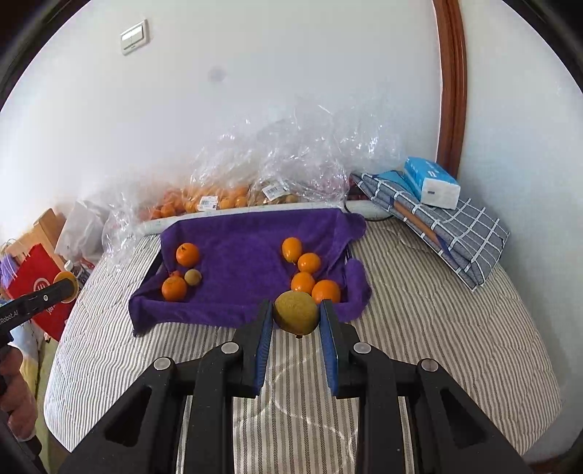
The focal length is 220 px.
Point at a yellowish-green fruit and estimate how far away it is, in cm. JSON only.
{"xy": [296, 315], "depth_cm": 10.8}
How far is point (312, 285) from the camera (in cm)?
28.2
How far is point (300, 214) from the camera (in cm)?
40.1
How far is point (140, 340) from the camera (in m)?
0.260
